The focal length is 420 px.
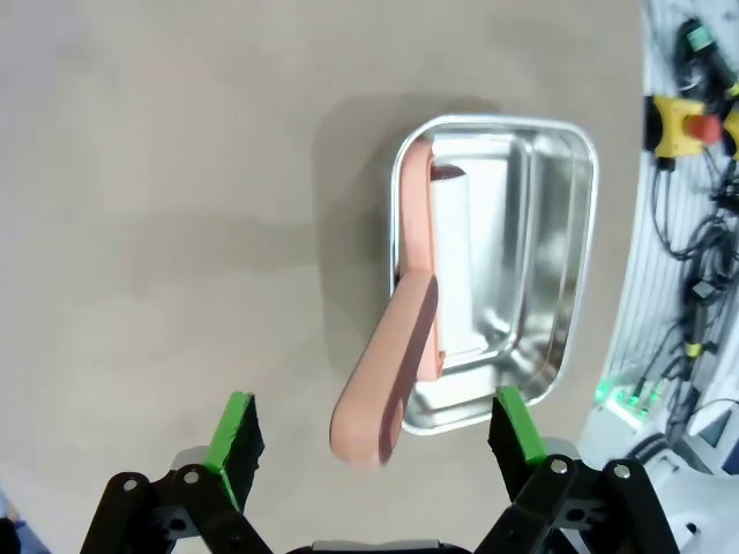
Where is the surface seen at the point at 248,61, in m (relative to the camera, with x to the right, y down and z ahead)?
(-0.064, -0.118, 0.196)

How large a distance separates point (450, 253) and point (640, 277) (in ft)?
1.608

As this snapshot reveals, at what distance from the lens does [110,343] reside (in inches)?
9.02

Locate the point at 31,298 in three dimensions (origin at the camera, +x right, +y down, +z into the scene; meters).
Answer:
(-0.211, 0.010, 0.203)

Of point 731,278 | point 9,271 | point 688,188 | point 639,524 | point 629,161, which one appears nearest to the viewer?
point 639,524

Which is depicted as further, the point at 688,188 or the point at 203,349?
the point at 688,188

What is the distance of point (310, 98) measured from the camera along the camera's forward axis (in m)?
0.212

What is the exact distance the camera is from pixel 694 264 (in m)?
0.576

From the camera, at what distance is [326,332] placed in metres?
0.268

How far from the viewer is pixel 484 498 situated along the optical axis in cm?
39.3

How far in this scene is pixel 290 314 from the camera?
25.6 cm

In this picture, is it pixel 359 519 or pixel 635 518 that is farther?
pixel 359 519

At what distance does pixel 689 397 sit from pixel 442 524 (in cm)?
74.9

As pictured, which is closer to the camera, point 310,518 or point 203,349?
point 203,349

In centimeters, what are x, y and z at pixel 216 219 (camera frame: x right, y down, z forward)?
(-8.5, -3.5, 22.3)

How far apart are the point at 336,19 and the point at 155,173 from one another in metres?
0.131

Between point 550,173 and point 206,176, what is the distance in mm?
207

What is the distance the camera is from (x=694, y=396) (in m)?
0.736

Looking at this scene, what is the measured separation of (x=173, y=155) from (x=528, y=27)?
23.3cm

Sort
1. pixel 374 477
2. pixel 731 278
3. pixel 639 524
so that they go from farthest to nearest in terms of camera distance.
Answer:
pixel 731 278, pixel 374 477, pixel 639 524

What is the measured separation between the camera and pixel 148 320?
232 millimetres

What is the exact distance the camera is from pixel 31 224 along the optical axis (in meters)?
0.189

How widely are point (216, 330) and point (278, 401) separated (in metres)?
0.068
